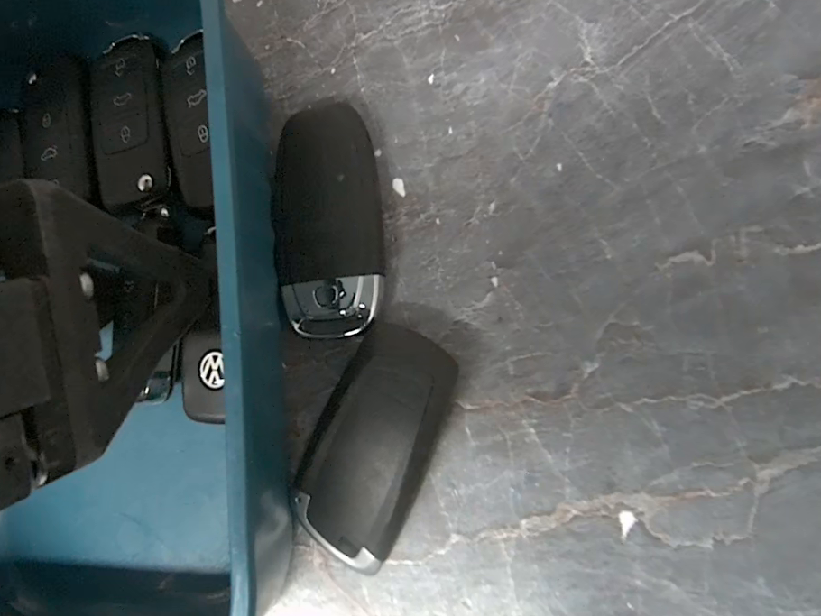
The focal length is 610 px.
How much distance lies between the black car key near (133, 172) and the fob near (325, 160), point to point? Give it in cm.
7.7 centimeters.

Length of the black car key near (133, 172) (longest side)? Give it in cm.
6.5 centimeters.

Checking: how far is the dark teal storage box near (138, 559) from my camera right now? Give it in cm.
23.8 centimeters.

